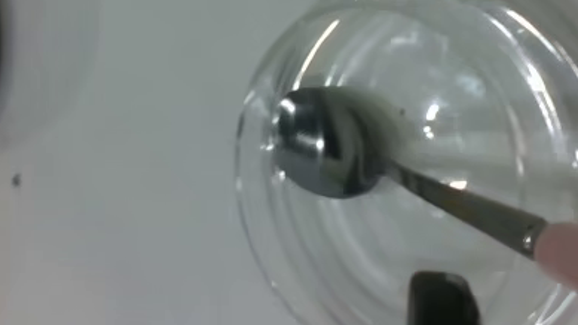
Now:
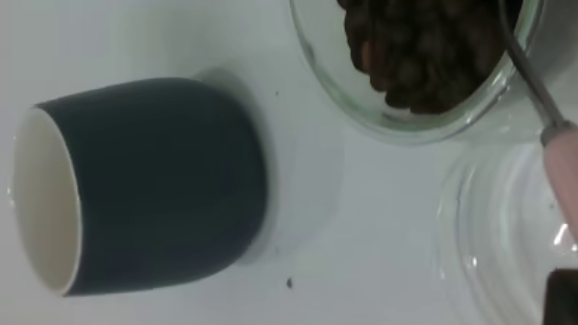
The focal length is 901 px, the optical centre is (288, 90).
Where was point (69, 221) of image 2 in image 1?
out of view
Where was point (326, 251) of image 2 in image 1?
[63, 139]
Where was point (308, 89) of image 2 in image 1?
out of view
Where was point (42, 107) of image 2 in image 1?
out of view
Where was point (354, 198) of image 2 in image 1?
[103, 71]
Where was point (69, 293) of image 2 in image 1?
out of view
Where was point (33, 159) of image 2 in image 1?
out of view
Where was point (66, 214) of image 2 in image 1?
out of view
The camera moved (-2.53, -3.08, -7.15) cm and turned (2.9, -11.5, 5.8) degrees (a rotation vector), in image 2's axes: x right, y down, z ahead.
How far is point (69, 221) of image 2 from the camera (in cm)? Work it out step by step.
Same point in image 1: out of view, so can't triangulate
Depth ≈ 38.6 cm
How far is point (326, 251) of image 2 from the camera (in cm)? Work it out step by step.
Same point in image 1: (63, 139)
Lens distortion: small
Without the rotation = (63, 139) rotated by (-2.9, 11.5, -5.8) degrees = (256, 196)
Shift in x = 256 - 326 = -70 px
Pixels from centre = 256 - 288 = -32 px
Depth = (focal length * move right - pixels from centre * move ahead) / shift = (901 * (-2.53) - (-32) * (-7.15)) / (-70) = (-2279.53 - 228.8) / (-70) = -2508.33 / (-70) = 35.8 cm
